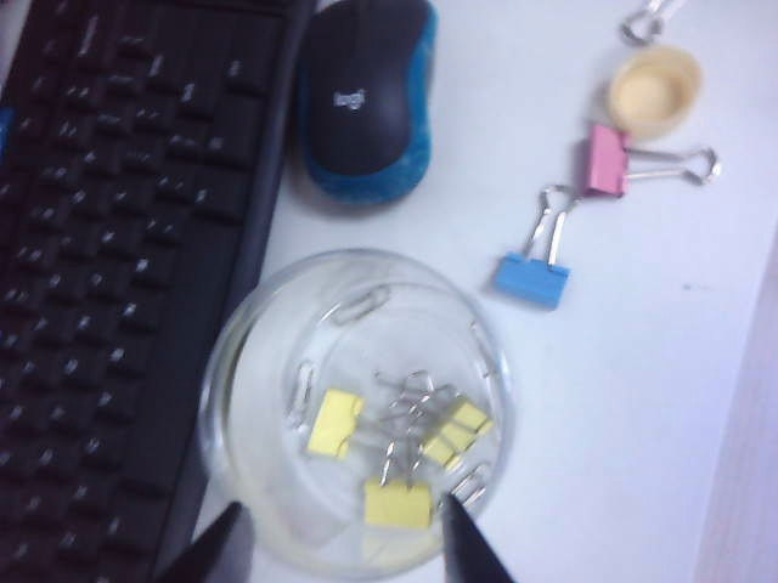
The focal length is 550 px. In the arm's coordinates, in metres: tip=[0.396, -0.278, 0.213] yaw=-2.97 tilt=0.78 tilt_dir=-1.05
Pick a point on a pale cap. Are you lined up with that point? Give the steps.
Pale cap: pixel (654, 91)
Going straight down, the gripper lands at: (478, 459)
Error right in the image ≈ 0.071 m
Error up in the image ≈ 0.141 m
Image right, in the arm's axes = (cos(yaw), sin(yaw)) = (cos(-2.97), sin(-2.97)) = (-0.985, -0.171)
Image up, in the arm's axes = (-sin(yaw), cos(yaw)) = (0.171, -0.985)
Move = error right · image right + error up · image up = 0.071 · (-0.985, -0.171) + 0.141 · (0.171, -0.985) = (-0.046, -0.151) m
New position = tip + move = (0.396, -0.278) + (-0.046, -0.151) = (0.350, -0.429) m
Length of the move = √((-0.046)² + (-0.151)²) = 0.158 m
Lined up (within 0.02 m)? 0.158 ≥ 0.02, so no
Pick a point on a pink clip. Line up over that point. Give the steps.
Pink clip: pixel (603, 160)
Going straight down, the gripper lands at: (478, 459)
Error right in the image ≈ 0.051 m
Error up in the image ≈ 0.114 m
Image right, in the arm's axes = (cos(yaw), sin(yaw)) = (cos(-2.97), sin(-2.97)) = (-0.985, -0.171)
Image up, in the arm's axes = (-sin(yaw), cos(yaw)) = (0.171, -0.985)
Move = error right · image right + error up · image up = 0.051 · (-0.985, -0.171) + 0.114 · (0.171, -0.985) = (-0.031, -0.121) m
New position = tip + move = (0.396, -0.278) + (-0.031, -0.121) = (0.365, -0.399) m
Length of the move = √((-0.031)² + (-0.121)²) = 0.125 m
Lined up to begin with (within 0.02 m)? 0.125 ≥ 0.02, so no
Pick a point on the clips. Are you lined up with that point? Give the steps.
Clips: pixel (398, 504)
Going straight down, the gripper lands at: (478, 459)
Error right in the image ≈ -0.031 m
Error up in the image ≈ -0.018 m
Image right, in the arm's axes = (cos(yaw), sin(yaw)) = (cos(-2.97), sin(-2.97)) = (-0.985, -0.171)
Image up, in the arm's axes = (-sin(yaw), cos(yaw)) = (0.171, -0.985)
Move = error right · image right + error up · image up = -0.031 · (-0.985, -0.171) + (-0.018) · (0.171, -0.985) = (0.027, 0.023) m
New position = tip + move = (0.396, -0.278) + (0.027, 0.023) = (0.423, -0.255) m
Length of the move = √(0.027² + 0.023²) = 0.035 m
Lined up (within 0.02 m)? 0.035 ≥ 0.02, so no
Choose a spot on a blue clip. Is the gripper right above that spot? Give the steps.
Blue clip: pixel (533, 277)
Going straight down, the gripper lands at: (478, 459)
Error right in the image ≈ 0.024 m
Error up in the image ≈ 0.069 m
Image right, in the arm's axes = (cos(yaw), sin(yaw)) = (cos(-2.97), sin(-2.97)) = (-0.985, -0.171)
Image up, in the arm's axes = (-sin(yaw), cos(yaw)) = (0.171, -0.985)
Move = error right · image right + error up · image up = 0.024 · (-0.985, -0.171) + 0.069 · (0.171, -0.985) = (-0.012, -0.072) m
New position = tip + move = (0.396, -0.278) + (-0.012, -0.072) = (0.384, -0.350) m
Length of the move = √((-0.012)² + (-0.072)²) = 0.073 m
Lined up (within 0.02 m)? 0.073 ≥ 0.02, so no
